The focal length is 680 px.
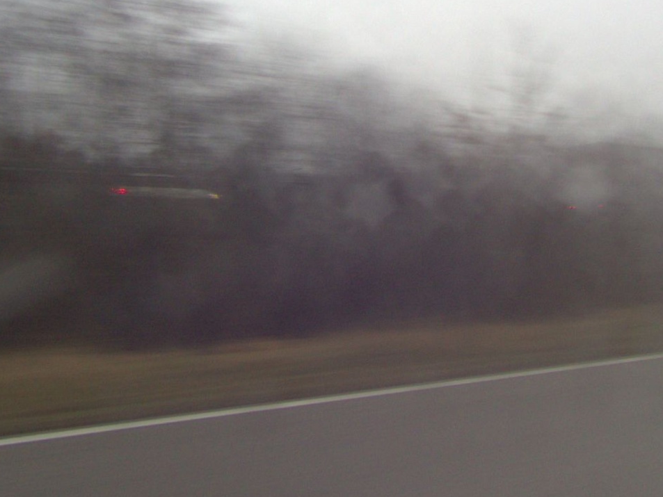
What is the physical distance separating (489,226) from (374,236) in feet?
7.46

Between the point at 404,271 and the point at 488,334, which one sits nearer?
the point at 488,334

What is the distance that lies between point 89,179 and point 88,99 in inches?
46.5

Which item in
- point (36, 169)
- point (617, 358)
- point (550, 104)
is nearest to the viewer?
point (617, 358)

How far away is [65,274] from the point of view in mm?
9587

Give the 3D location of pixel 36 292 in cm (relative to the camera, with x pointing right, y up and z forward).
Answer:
(-380, -55, 917)

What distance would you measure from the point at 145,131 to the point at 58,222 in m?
2.07

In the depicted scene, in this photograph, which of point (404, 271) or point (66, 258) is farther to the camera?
point (404, 271)

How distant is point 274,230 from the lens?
10.8 m

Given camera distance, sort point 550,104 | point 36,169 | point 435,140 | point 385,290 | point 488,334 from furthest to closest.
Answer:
point 550,104, point 435,140, point 385,290, point 36,169, point 488,334

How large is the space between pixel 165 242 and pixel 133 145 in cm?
178

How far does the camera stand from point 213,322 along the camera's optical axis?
9.93 meters

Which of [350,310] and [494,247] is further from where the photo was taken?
[494,247]

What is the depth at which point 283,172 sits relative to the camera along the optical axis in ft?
38.0

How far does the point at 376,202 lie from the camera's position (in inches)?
453

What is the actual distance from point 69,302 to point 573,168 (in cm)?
1010

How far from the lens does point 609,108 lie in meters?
15.1

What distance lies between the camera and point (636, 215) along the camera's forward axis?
14.8 meters

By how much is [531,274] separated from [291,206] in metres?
4.72

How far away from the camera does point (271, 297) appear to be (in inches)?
414

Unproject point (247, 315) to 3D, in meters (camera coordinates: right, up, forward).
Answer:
(-1.22, -0.94, 10.22)

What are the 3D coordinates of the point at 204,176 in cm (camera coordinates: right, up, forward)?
(-181, 101, 996)

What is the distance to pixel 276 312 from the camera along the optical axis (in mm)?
10896
